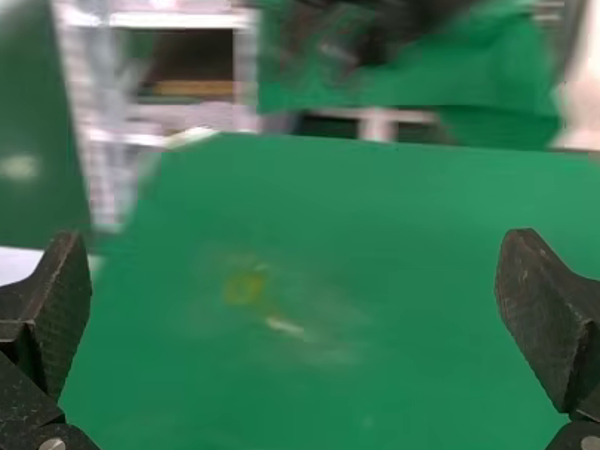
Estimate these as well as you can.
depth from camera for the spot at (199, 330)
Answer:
That's 0.495 m.
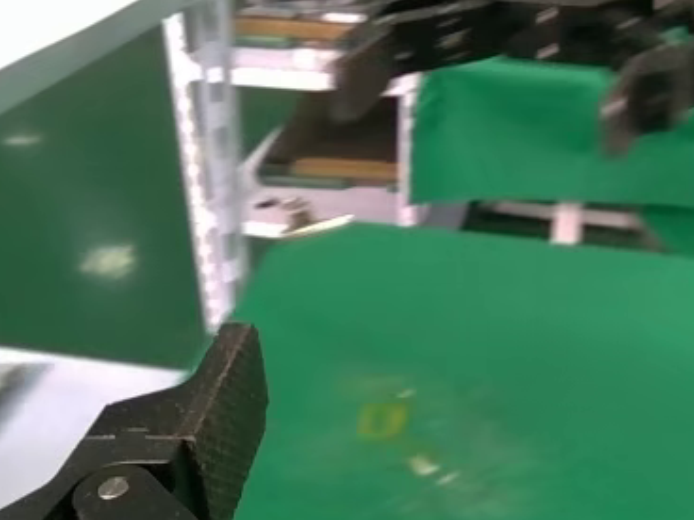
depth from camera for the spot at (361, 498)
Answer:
That's 0.462 m.
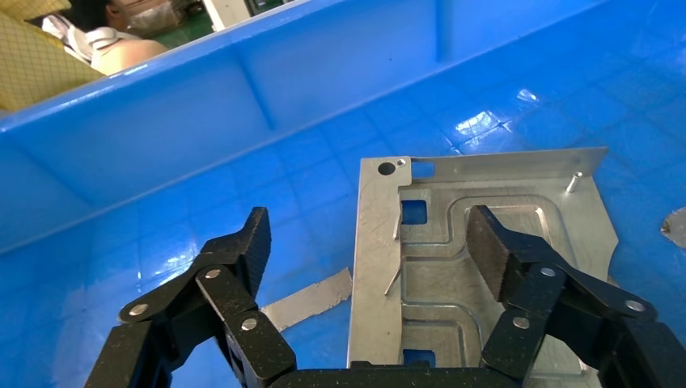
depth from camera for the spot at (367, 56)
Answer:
That's 0.281 m.
